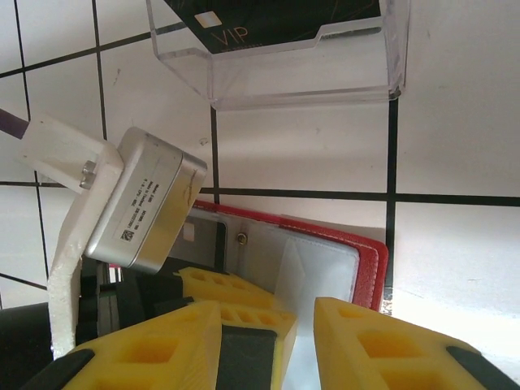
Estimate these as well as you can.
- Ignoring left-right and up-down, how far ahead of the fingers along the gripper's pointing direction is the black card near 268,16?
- 9.6 cm
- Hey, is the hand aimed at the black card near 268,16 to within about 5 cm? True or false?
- false
